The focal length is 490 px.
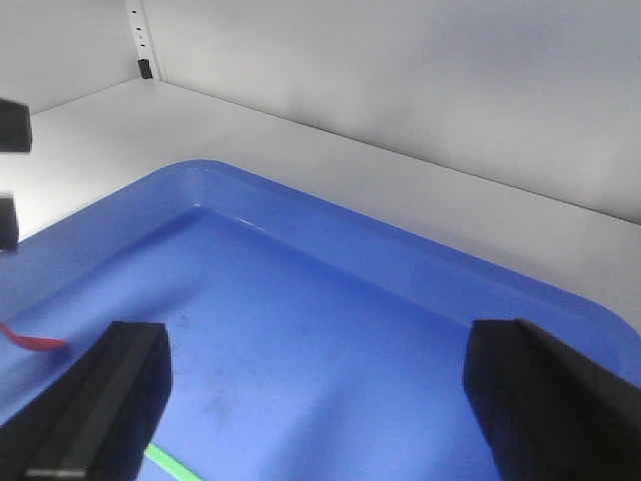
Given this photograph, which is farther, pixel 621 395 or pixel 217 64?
pixel 217 64

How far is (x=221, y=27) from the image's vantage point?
513mm

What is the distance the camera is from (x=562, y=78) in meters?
0.330

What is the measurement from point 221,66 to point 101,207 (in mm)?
271

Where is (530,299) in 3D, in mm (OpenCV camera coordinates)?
(103, 36, 246)

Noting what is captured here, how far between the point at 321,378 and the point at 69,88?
49.5 centimetres

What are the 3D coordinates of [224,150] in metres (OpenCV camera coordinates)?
(-0.089, -0.069, 0.457)

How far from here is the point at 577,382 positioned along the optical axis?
0.079m

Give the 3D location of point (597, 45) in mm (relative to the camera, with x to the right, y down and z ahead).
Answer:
(171, -112, 308)

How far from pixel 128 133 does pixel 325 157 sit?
208 mm

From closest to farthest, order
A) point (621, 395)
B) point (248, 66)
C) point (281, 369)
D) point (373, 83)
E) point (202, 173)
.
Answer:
1. point (621, 395)
2. point (281, 369)
3. point (202, 173)
4. point (373, 83)
5. point (248, 66)

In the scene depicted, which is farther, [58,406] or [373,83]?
[373,83]

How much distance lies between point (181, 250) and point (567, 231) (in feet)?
0.855

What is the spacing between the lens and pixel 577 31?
0.312 metres

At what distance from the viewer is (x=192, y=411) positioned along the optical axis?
0.234m

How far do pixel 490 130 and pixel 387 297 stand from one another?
6.83 inches

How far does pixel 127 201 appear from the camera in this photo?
13.28 inches

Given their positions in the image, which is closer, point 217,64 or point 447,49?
point 447,49

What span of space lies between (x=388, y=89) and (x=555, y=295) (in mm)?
237

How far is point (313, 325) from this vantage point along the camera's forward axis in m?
0.273

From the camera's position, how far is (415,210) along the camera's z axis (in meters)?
0.366

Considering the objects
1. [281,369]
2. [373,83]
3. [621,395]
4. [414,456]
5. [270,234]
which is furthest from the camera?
[373,83]

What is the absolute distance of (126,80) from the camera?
622 millimetres
